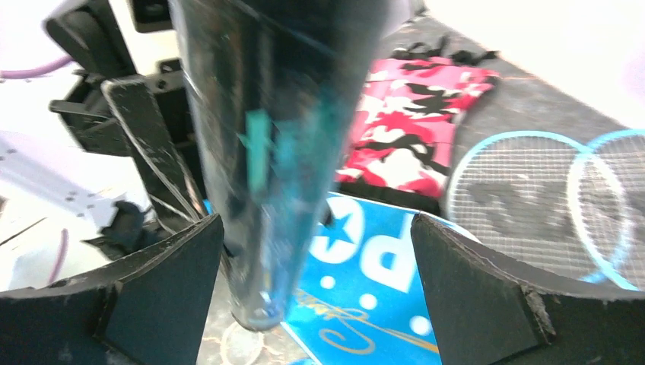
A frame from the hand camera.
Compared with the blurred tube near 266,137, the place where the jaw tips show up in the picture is lower.
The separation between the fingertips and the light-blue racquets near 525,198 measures 0.399 m.
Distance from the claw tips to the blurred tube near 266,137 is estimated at 0.049 m.
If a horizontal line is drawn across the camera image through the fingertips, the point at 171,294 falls below it.
